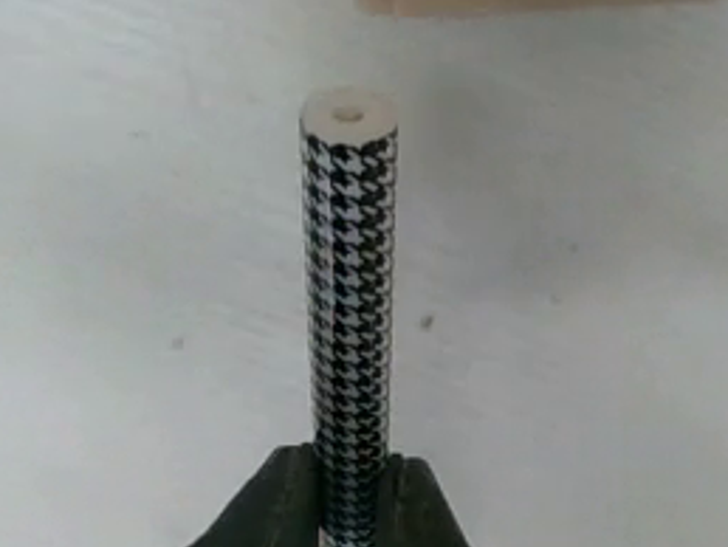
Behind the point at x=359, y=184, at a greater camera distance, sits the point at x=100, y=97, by 37 millimetres.
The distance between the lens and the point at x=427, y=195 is 154 millimetres.
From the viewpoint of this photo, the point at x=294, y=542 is 125 millimetres away.
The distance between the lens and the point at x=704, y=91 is 143 millimetres.
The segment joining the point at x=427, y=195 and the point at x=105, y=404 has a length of 66 millimetres.
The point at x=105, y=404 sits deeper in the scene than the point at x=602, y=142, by 32 millimetres.
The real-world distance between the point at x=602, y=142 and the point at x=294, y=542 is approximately 67 millimetres.
